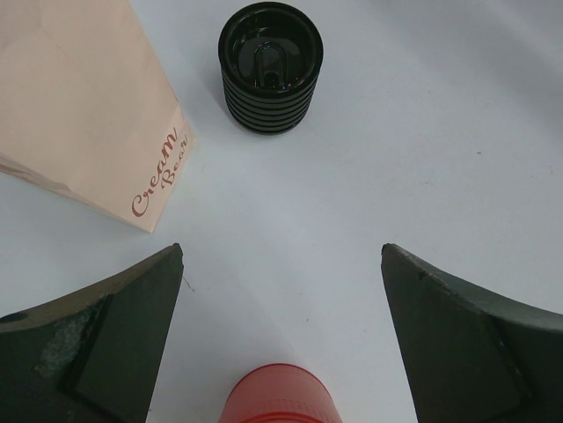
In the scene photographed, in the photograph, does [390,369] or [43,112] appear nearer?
[43,112]

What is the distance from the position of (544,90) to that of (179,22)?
429mm

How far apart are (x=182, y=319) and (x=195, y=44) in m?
0.30

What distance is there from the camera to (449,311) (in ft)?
0.29

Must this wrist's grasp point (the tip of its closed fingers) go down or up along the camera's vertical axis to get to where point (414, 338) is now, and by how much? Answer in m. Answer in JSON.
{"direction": "down", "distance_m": 0.024}

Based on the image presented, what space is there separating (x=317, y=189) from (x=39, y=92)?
0.817ft

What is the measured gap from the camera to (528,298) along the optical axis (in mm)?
338

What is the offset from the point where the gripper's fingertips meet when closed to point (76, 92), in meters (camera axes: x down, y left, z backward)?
(-0.082, 0.108, -0.031)

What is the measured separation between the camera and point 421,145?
1.215ft

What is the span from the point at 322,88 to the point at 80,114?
26.2 centimetres

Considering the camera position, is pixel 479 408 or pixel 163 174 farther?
pixel 163 174

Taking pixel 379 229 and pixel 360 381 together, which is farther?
pixel 379 229

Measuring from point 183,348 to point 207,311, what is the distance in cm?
3.9

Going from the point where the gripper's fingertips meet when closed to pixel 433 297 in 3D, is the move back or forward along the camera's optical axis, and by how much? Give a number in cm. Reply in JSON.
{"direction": "back", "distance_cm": 5.0}

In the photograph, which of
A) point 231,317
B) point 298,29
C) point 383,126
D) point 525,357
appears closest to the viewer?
point 525,357

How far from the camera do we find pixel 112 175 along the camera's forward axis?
239 millimetres

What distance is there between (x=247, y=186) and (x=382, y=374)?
22.4 centimetres

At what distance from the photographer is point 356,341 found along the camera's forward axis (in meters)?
0.33

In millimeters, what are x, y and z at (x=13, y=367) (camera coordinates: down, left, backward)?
(26, 46, -58)

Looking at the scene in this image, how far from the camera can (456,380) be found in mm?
86

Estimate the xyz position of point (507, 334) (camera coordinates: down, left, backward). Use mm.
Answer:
(23, -43, -66)

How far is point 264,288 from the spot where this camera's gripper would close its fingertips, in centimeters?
19.2

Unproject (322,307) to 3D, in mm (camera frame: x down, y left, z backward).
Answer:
(90, -37, -331)

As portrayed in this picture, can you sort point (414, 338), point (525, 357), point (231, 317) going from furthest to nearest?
point (231, 317), point (414, 338), point (525, 357)

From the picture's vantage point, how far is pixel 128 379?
9.9cm

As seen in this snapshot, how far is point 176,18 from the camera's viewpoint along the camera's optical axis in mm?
399

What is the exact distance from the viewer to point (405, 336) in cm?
12.2
